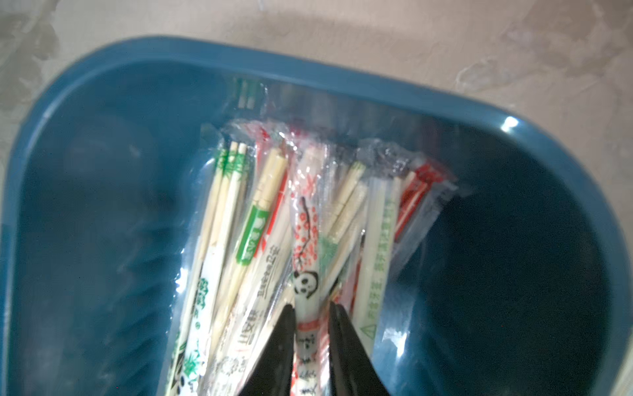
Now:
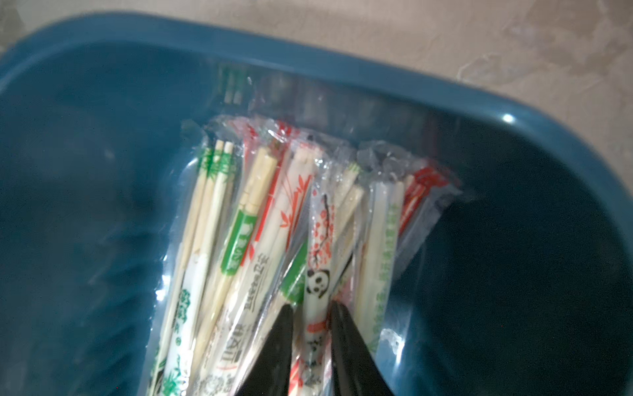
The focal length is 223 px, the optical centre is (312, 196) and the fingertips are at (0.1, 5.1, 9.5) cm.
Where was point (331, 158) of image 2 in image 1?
[337, 158]
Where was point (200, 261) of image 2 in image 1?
[217, 253]
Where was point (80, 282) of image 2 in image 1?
[109, 271]
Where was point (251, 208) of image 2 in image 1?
[263, 203]
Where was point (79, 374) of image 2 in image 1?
[108, 353]
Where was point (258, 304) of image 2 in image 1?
[270, 292]
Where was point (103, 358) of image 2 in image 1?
[129, 340]
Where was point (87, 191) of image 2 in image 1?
[120, 189]
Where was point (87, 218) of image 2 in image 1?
[119, 213]
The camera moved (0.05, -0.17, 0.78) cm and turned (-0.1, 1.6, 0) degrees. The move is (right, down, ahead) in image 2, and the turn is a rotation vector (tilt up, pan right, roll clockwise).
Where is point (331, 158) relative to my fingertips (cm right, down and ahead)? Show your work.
Same point in image 1: (337, 158)
Lens distortion: small
Corrected for the turn = (337, 158) rotated by (0.1, -1.6, 0) degrees = (331, 158)
Shift in x = 331 - 331 = 0 px, too small to triangulate
Depth by eye ≈ 8.8 cm
Right of the camera = (x - centre x) · depth / focal length = (331 - 312) · 8.8 / 223 = 0.7 cm
Down from the camera = (y - centre y) · depth / focal length = (158 - 196) · 8.8 / 223 = -1.5 cm
From the fingertips = (right, down, depth) - fingertips = (0.7, -1.5, 8.8) - (0.1, 5.1, 9.5) = (0.6, -6.6, -0.7) cm
Would closing now pinch that exact spot? no
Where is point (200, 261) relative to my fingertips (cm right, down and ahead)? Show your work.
Same point in image 1: (217, 253)
Lens distortion: small, but non-square pixels can throw off triangulation
Depth by eye ≈ 10.0 cm
Right of the camera ≈ -5.0 cm
Down from the camera ≈ 2.7 cm
From the fingertips = (right, down, depth) - fingertips = (-5.0, 2.7, 10.0) - (0.1, 5.1, 9.5) = (-5.1, -2.4, 0.5) cm
Would closing now pinch that exact spot? no
